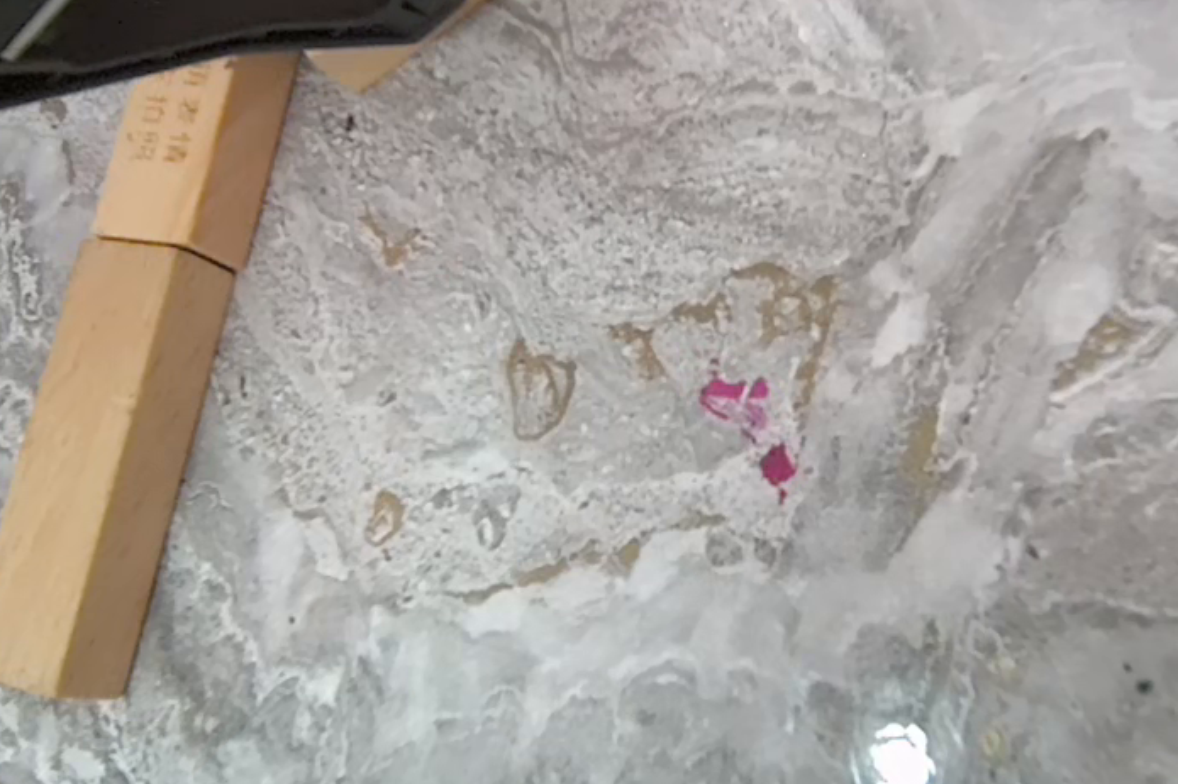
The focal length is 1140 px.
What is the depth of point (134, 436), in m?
0.200
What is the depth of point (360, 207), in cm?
21.0
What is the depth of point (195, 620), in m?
0.203
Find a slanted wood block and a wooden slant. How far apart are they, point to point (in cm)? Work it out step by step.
Slanted wood block: at (129, 369), depth ≈ 20.1 cm
Wooden slant: at (185, 178), depth ≈ 20.6 cm
Offset across the image ≈ 3.3 cm
Depth offset = 20.6 − 20.1 = 0.5 cm
Distance = √(offset across the image² + depth offset²) = √(3.3² + 0.5²) = 3.3 cm
